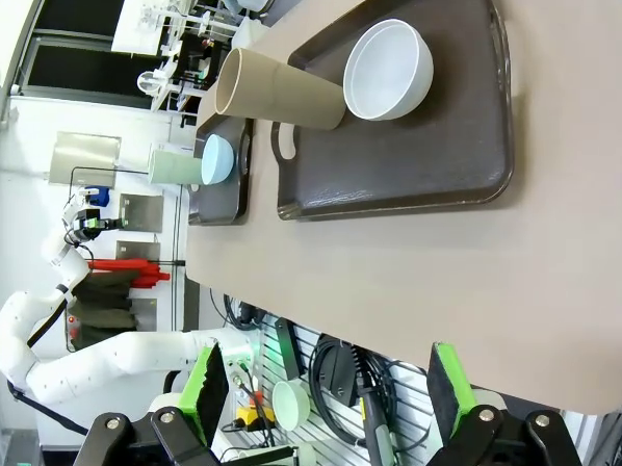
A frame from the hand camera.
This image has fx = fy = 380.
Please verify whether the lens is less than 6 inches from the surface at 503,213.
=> no
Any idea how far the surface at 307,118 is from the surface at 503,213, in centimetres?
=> Looks like 28.0 centimetres.
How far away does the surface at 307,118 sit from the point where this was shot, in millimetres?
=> Its depth is about 477 millimetres.
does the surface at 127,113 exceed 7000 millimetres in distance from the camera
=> no
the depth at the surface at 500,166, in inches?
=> Close to 11.9 inches.
